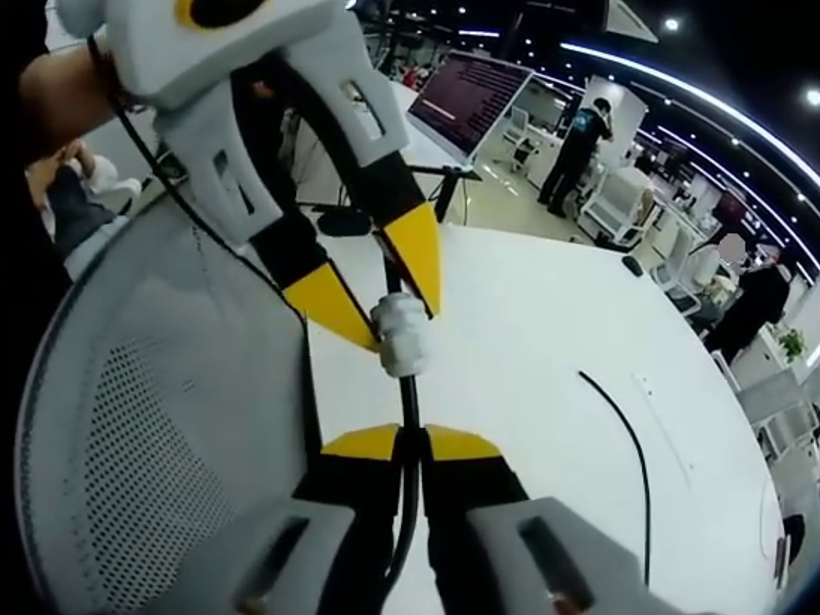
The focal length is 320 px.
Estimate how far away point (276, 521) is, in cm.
4.6
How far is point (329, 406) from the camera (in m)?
0.314
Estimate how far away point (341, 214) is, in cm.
56.1
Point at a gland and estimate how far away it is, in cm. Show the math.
Location: (398, 334)
Endpoints: (394, 292), (410, 375)
Span in the image = √((410 - 394)² + (375 - 292)²) = 85 px
Real span ≈ 3.2 cm
Distance = focal length × real span / span in the image = 320 × 3.2 / 85 = 12.0 cm
